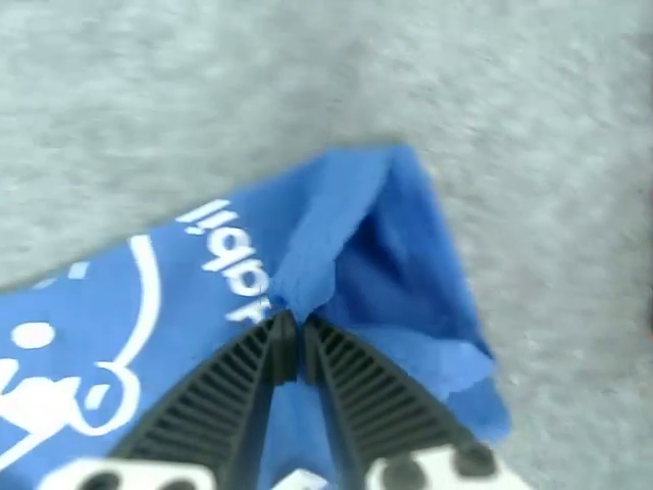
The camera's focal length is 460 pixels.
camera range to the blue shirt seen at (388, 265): 183 millimeters.
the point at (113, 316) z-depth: 180 millimeters.
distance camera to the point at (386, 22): 212 millimeters.
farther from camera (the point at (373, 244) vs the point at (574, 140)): The point at (574, 140).
